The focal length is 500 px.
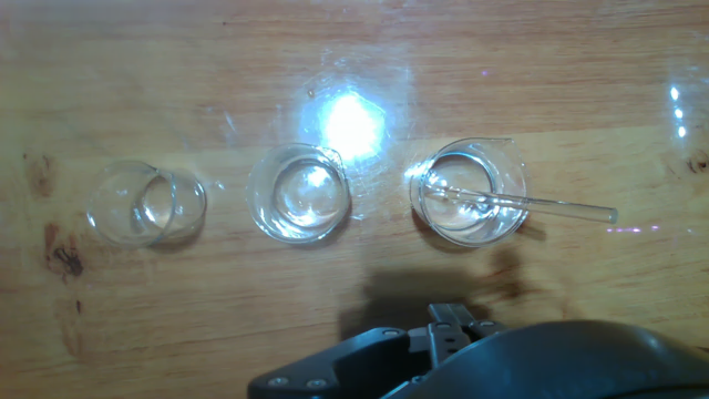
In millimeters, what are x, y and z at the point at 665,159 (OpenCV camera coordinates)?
(298, -42, 494)

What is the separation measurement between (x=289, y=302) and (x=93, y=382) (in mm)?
210

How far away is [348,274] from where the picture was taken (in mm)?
497

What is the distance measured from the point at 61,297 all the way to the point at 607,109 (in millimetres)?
568

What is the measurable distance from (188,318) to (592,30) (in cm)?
48.6

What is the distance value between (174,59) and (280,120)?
0.118 m

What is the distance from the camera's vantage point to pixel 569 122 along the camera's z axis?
19.40 inches

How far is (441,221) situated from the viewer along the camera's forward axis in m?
0.485

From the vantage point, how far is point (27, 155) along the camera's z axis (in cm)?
49.3

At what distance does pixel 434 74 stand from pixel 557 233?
198 mm

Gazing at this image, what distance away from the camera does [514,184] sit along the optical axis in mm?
495

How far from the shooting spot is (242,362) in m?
0.498

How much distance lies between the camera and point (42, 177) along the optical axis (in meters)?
0.494

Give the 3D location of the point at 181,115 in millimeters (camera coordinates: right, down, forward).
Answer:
(-177, -84, 492)

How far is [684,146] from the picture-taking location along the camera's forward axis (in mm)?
494

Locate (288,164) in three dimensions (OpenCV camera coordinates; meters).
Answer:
(-0.072, -0.036, 0.493)

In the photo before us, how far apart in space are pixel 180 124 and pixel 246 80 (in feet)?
0.257

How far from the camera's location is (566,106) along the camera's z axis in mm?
492
